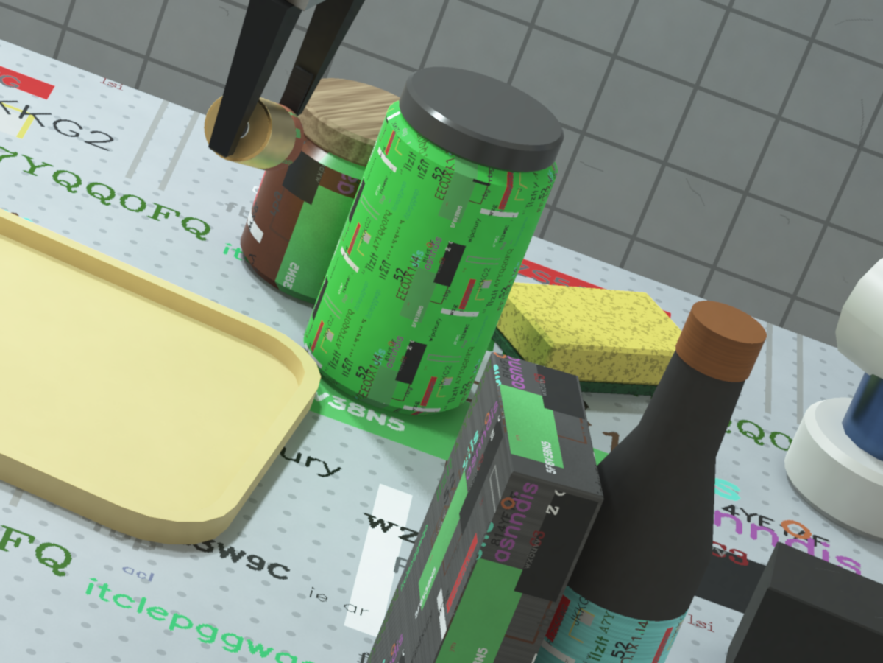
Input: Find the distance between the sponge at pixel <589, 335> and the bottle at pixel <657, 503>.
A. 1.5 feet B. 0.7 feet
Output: A
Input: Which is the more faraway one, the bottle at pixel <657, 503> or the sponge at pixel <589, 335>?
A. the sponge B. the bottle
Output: A
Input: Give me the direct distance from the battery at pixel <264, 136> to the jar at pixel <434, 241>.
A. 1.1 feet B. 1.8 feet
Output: A
